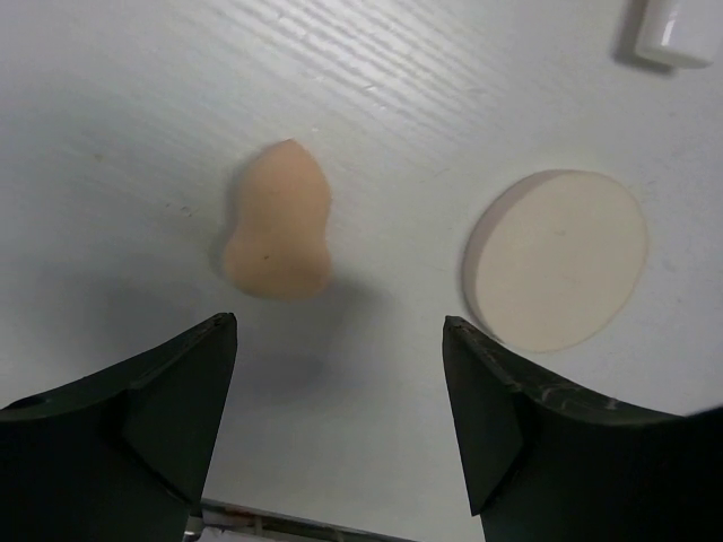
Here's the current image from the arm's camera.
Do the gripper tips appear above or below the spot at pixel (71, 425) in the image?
above
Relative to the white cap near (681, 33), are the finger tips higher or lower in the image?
lower
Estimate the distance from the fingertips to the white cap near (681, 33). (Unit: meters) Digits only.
0.171
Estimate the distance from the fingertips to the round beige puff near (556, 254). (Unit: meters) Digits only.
0.112
